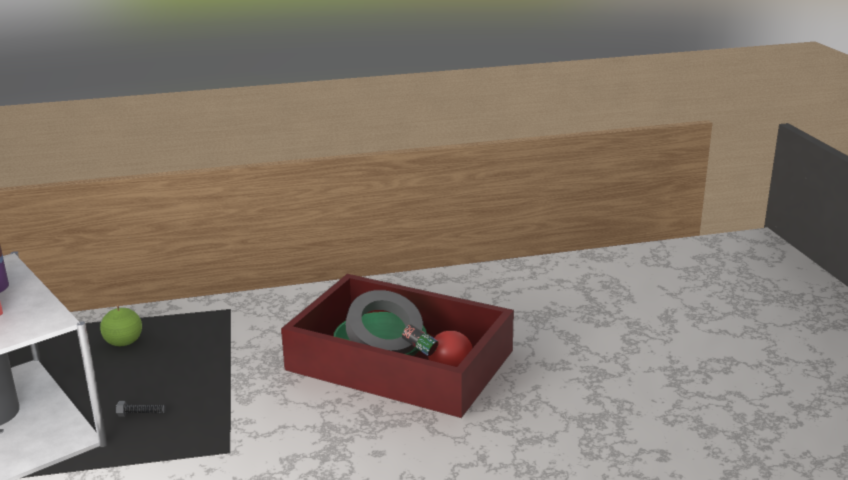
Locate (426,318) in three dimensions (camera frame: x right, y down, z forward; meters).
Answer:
(0.004, 0.128, 1.593)

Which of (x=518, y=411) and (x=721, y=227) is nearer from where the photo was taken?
(x=518, y=411)

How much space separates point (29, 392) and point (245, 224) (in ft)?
2.133

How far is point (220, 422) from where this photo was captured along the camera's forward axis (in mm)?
1395

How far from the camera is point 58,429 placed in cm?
137.5

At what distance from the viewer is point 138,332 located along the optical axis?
1.578 meters

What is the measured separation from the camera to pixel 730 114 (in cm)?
530.7

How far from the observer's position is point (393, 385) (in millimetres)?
1429

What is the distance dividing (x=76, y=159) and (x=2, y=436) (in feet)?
12.148

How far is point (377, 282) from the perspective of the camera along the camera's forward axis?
1.615 meters

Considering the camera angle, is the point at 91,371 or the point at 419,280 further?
the point at 419,280

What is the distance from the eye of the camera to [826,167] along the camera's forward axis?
175.5cm

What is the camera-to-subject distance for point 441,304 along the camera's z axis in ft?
5.145

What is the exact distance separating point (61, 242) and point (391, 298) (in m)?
0.788

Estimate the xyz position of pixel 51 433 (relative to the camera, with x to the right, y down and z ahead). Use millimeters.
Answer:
(-520, 270, 1367)

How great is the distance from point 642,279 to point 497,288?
10.45 inches
